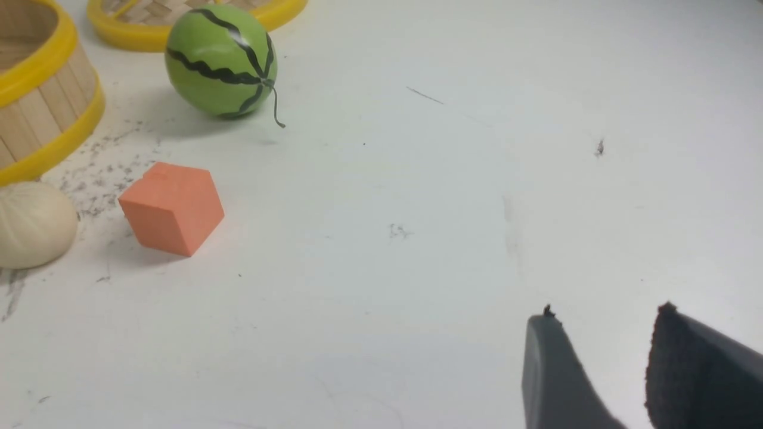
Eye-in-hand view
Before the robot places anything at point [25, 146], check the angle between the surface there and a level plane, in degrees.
approximately 90 deg
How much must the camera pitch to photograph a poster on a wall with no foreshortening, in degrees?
approximately 42 deg
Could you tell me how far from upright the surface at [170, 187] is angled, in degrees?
approximately 89 deg
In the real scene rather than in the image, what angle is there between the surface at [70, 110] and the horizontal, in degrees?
approximately 90 deg
